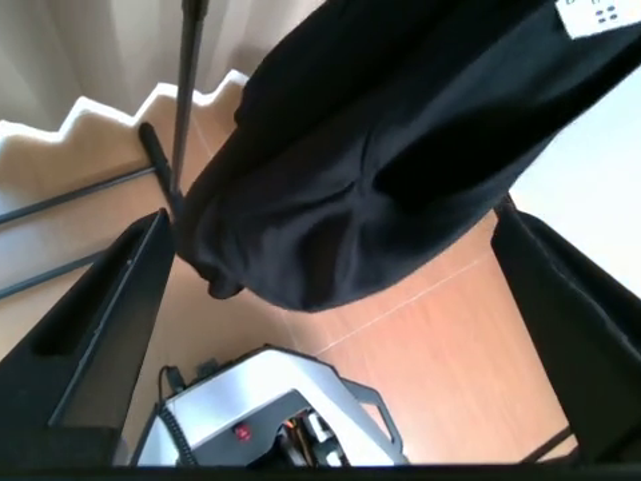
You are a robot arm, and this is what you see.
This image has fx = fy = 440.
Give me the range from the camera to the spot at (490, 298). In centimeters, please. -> 138 centimeters
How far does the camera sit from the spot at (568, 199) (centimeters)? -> 122 centimeters
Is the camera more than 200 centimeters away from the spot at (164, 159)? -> No
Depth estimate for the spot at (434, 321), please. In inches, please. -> 51 inches
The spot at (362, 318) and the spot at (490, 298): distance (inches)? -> 18 inches
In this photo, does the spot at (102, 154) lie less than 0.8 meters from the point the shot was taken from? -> No
